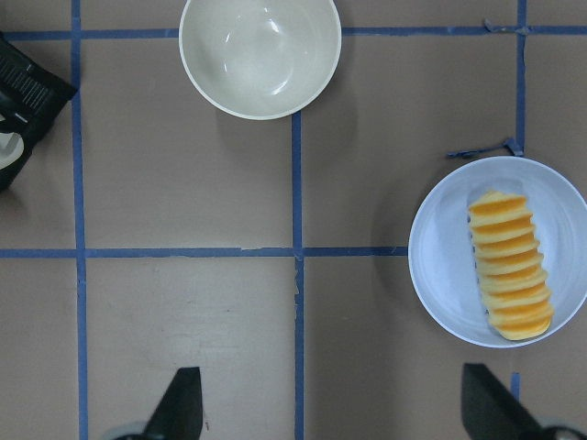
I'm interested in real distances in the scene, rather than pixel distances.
- What's the straight distance from the point at column 359, row 423 over to the point at column 189, row 67?
- 41.5 centimetres
- I need to know if the point at column 28, row 290 is closer than 20 centimetres to the camera.
- no
- What distance separates the point at column 182, row 146 from the camera?
- 46.6 centimetres
- Depth of the point at column 359, row 423 from the viewer?
- 47.5 centimetres
- Let me check the distance from the point at column 28, row 290 to the point at column 182, row 146.
- 23.5 centimetres
- Q: distance between the point at column 439, row 269 and the point at column 80, row 175?
- 40.8 centimetres
- What distance is the point at column 80, row 175 from the camera at?
- 46.7 centimetres
